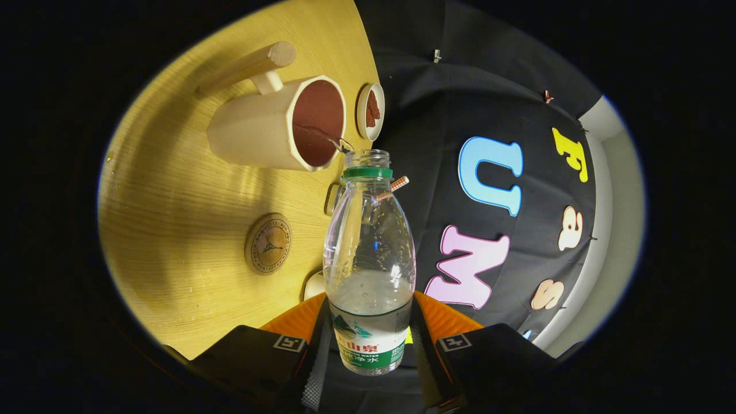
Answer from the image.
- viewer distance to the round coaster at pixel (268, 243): 22.3 cm
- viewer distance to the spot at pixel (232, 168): 14.9 cm
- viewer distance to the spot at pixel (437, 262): 61.6 cm
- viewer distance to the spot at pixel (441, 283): 61.3 cm
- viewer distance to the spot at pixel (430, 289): 61.9 cm
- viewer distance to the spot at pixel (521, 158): 56.6 cm
